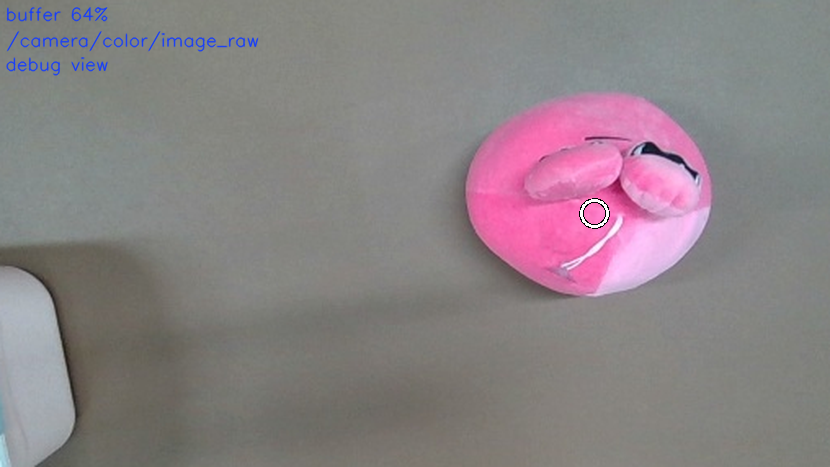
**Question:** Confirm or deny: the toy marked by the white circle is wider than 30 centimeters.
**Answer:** no

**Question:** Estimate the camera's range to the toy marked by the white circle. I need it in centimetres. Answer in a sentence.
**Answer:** The toy marked by the white circle sits about 43.9 centimeters away.

